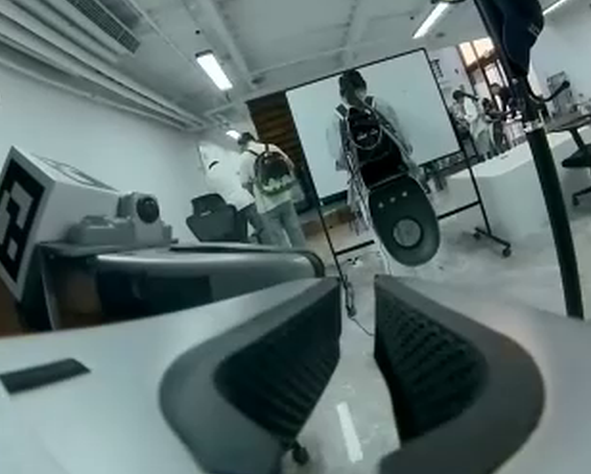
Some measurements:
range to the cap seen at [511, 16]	0.43m.
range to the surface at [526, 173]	1.83m.
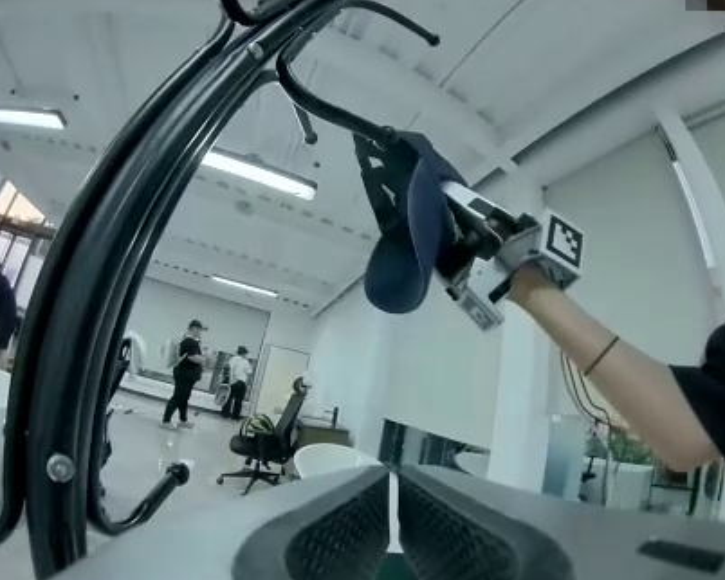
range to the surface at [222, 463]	2.55m.
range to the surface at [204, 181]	2.79m.
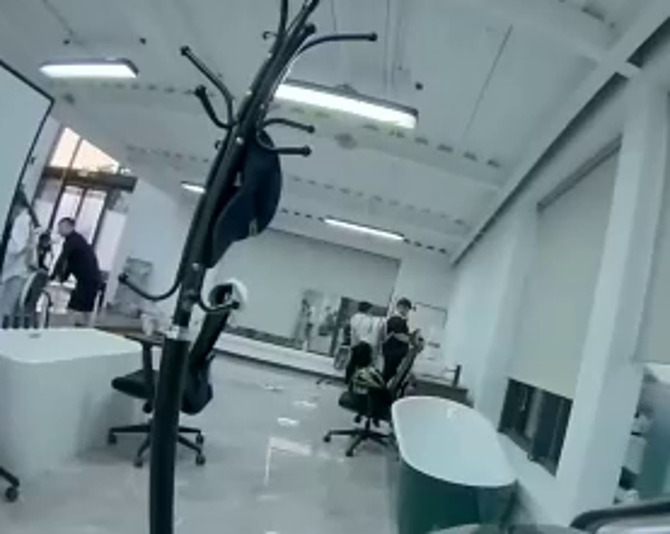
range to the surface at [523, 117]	2.56m.
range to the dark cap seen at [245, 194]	0.76m.
